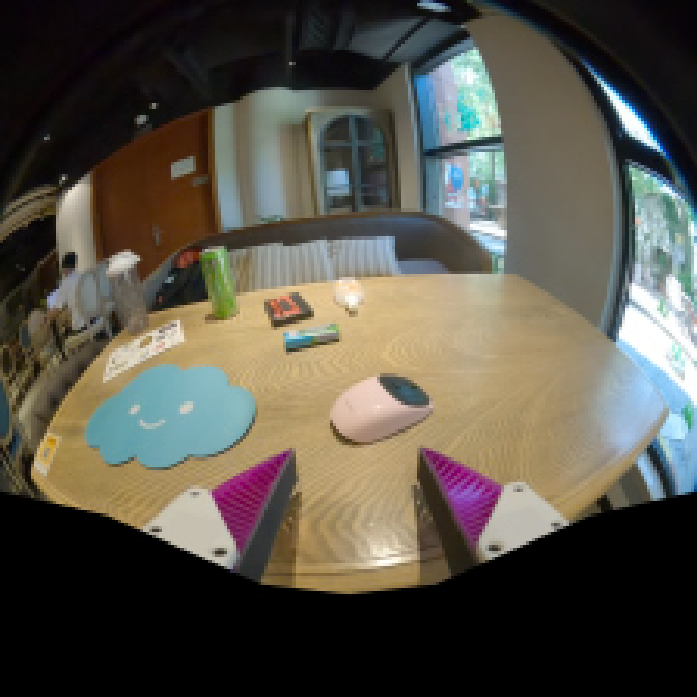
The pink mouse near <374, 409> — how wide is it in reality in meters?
0.059
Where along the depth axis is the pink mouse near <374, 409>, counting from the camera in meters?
0.252
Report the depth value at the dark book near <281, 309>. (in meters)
0.508
